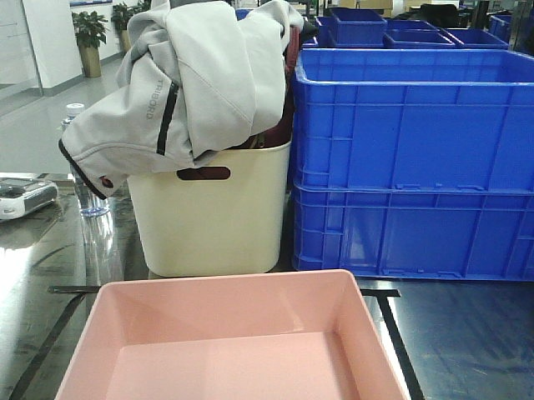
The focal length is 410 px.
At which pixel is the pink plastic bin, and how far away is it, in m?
(313, 332), 0.574 m
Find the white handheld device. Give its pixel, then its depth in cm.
(20, 197), 82.9 cm
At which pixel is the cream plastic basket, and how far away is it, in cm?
(224, 214), 62.7 cm
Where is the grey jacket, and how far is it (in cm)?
(194, 81), 45.9 cm
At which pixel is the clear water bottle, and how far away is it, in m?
(93, 204), 0.865 m
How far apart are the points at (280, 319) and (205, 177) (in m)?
0.228
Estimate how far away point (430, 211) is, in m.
0.638
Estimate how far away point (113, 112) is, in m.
0.475
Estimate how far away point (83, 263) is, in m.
0.735
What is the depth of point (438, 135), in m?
0.584
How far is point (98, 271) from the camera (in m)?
0.715
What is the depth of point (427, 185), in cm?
61.3
